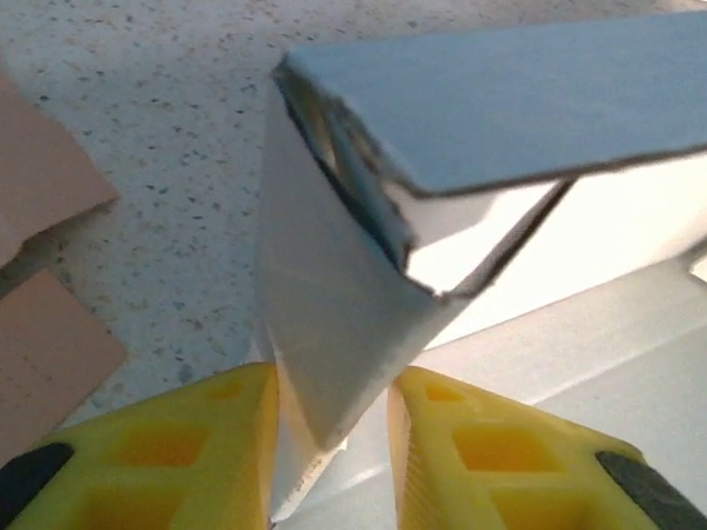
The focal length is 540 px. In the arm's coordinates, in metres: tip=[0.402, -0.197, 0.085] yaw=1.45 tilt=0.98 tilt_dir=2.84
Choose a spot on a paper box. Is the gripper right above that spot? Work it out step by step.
Paper box: at (459, 184)
Going straight down, the gripper lands at: (333, 395)
Gap right in the picture ≈ -0.003 m
Gap up in the picture ≈ 0.011 m
Picture right, in the arm's axes = (cos(yaw), sin(yaw)) = (cos(1.45), sin(1.45)) = (0.121, 0.993)
Picture up, in the arm's axes = (-sin(yaw), cos(yaw)) = (-0.993, 0.121)
Move = gap right · picture right + gap up · picture up = -0.003 · (0.121, 0.993) + 0.011 · (-0.993, 0.121) = (-0.011, -0.002) m
New position = tip + move = (0.402, -0.197) + (-0.011, -0.002) = (0.391, -0.199) m
Length of the move = √((-0.011)² + (-0.002)²) = 0.011 m
Lined up (within 0.02 m)? 0.011 < 0.02, so yes
